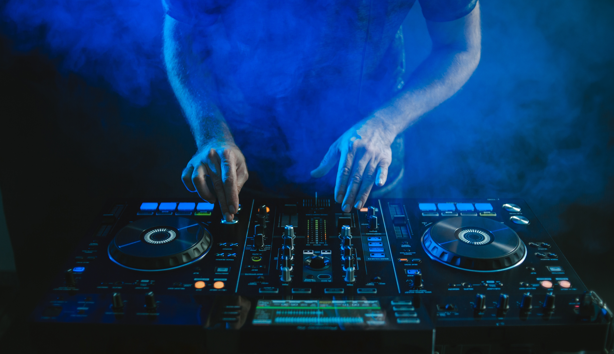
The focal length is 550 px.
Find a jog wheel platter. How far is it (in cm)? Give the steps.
Pixel: (474, 244)
Edge pixels: (423, 237), (526, 251)
Size in the image = sqrt((526 - 423)^2 + (251 - 237)^2) = 104 px
Actual size ≈ 15.4 cm
Depth = focal length * actual size / size in the image = 550 * 15.4 / 104 = 81.4 cm
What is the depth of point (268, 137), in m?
1.11
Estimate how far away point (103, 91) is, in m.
1.08
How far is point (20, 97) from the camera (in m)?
1.07
